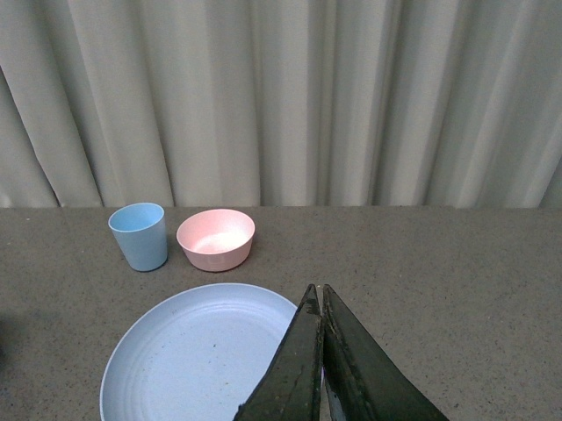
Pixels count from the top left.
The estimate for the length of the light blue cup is 102 mm.
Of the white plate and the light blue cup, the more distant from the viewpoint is the light blue cup.
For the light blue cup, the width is 67 mm.
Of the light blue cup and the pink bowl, the pink bowl is less tall.
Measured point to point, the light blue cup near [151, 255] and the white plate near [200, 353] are 181 mm apart.
